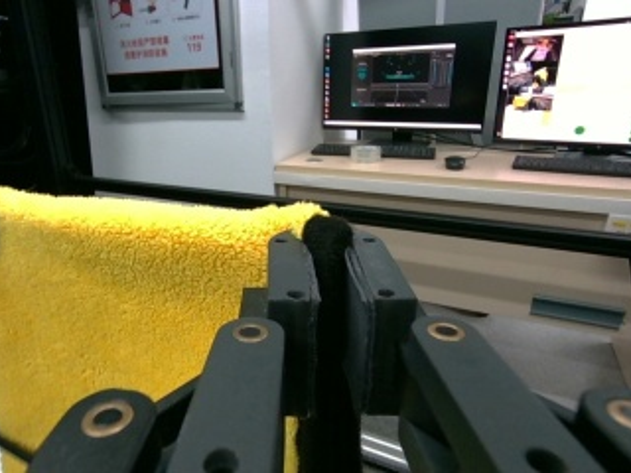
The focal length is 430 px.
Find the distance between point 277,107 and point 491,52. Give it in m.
0.743 metres
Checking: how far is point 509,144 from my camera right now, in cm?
152.9 centimetres
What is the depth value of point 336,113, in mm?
1761 millimetres
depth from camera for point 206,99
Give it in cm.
143.6 centimetres
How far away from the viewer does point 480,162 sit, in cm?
143.1 centimetres
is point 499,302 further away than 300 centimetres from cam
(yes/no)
no
